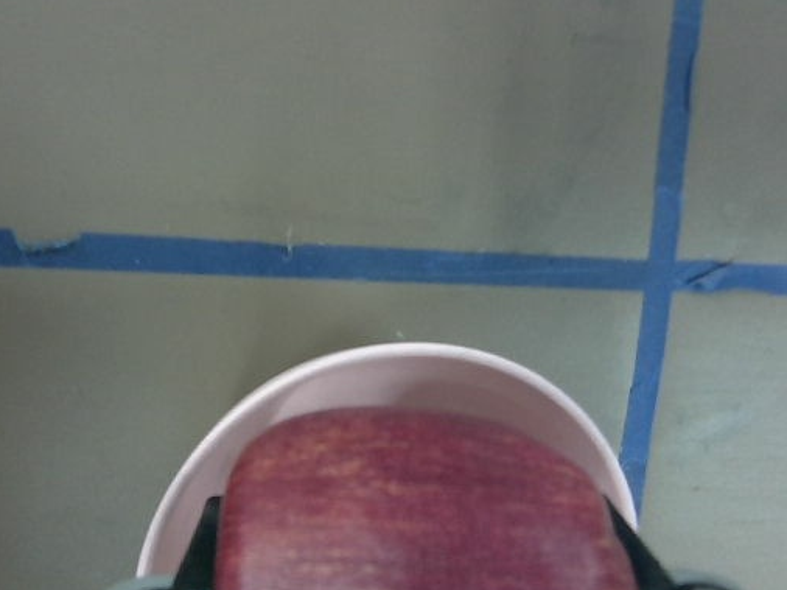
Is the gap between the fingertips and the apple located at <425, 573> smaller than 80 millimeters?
yes
